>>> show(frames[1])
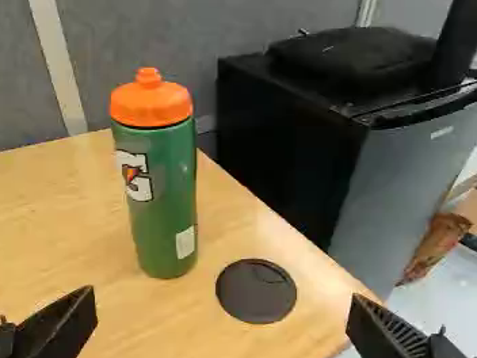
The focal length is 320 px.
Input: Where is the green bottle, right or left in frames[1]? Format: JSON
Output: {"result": "left"}
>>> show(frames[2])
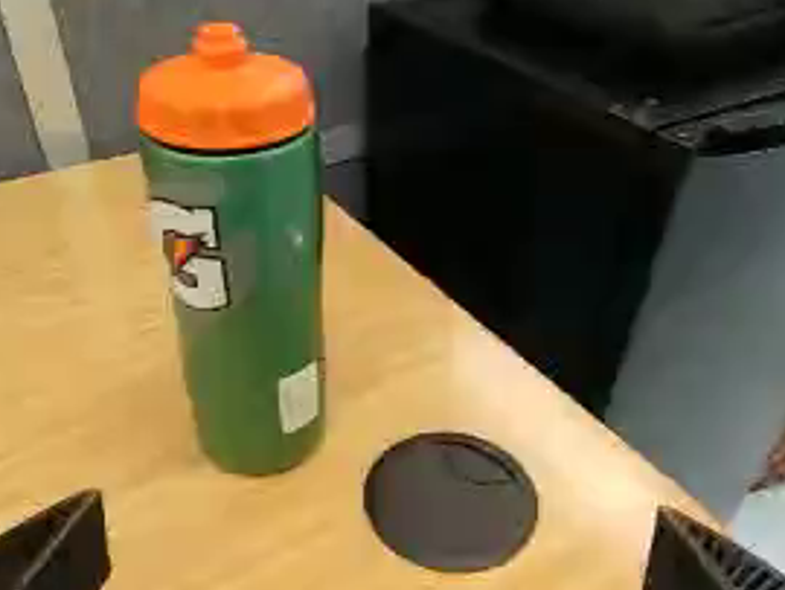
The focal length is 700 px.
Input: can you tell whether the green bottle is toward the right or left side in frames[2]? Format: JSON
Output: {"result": "left"}
